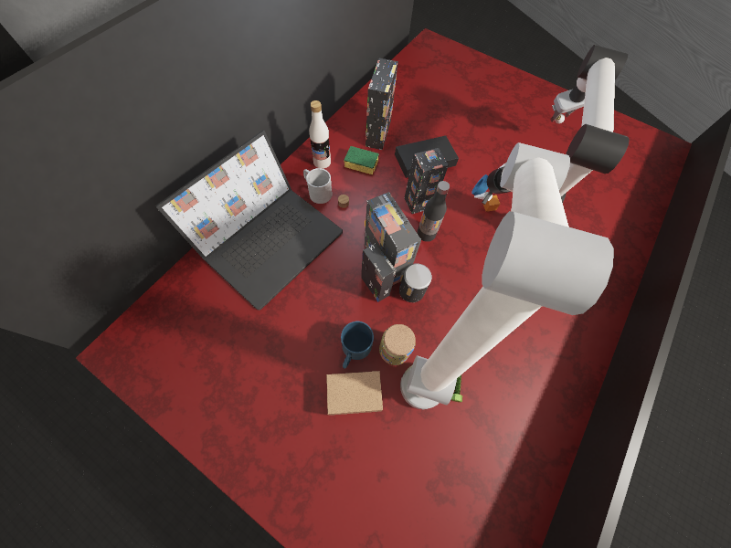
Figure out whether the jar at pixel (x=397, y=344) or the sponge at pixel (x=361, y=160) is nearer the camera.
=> The sponge at pixel (x=361, y=160) and the jar at pixel (x=397, y=344) differ in depth, and the closer of them is the jar.
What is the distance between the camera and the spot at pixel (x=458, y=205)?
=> The depth of the spot at pixel (x=458, y=205) is 114.2 centimeters.
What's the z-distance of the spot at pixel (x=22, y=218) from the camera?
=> In camera coordinates, the spot at pixel (x=22, y=218) has a depth of 69.6 centimeters.
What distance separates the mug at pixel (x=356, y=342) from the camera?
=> Measured from the camera, the mug at pixel (x=356, y=342) is 93.3 centimeters away.
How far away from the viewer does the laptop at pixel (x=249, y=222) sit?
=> The laptop at pixel (x=249, y=222) sits 106.8 centimeters from the camera.
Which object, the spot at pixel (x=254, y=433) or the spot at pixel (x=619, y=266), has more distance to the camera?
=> Comparing the spot at pixel (x=254, y=433) with the spot at pixel (x=619, y=266), the object at greater depth is the spot at pixel (x=619, y=266).
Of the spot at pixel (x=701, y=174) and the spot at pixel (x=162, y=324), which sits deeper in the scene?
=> Of the pair the spot at pixel (x=701, y=174) and the spot at pixel (x=162, y=324), the one farther out is the spot at pixel (x=701, y=174).
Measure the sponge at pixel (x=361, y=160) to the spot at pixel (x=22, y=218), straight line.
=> The sponge at pixel (x=361, y=160) and the spot at pixel (x=22, y=218) sit about 86.7 centimeters from each other.
